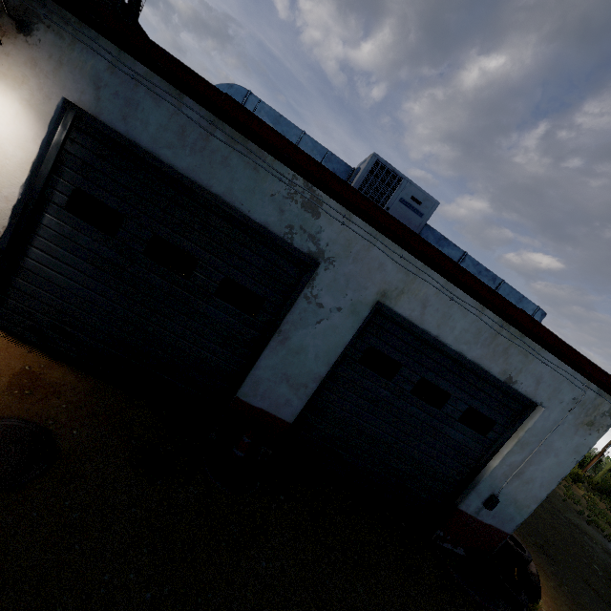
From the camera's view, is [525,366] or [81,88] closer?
[81,88]

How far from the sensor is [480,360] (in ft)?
16.0

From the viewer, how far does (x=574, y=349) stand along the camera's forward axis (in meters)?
4.88

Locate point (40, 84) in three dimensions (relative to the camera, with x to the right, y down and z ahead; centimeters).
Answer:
(-302, -252, 348)

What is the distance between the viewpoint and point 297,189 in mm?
4000

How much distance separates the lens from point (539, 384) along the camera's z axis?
5.08 metres

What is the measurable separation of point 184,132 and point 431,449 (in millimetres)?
6211

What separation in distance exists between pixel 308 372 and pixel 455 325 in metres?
2.37

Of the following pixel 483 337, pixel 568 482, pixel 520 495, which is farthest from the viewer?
pixel 568 482

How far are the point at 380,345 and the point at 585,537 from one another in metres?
16.4

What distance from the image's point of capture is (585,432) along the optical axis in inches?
214

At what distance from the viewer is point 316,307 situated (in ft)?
14.5

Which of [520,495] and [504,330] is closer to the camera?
[504,330]

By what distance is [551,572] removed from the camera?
7973 mm

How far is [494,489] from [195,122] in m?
7.56

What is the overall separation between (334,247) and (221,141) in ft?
6.37

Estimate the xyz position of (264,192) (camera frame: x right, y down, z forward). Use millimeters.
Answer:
(-528, -1473, 3977)

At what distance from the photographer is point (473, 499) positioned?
5.59 meters

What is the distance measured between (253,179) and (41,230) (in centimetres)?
288

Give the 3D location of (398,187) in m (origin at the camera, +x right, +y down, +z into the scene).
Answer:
(1.52, -1.93, 5.00)

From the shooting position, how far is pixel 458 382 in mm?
5137

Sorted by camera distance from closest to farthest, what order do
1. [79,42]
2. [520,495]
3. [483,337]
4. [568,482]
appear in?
1. [79,42]
2. [483,337]
3. [520,495]
4. [568,482]
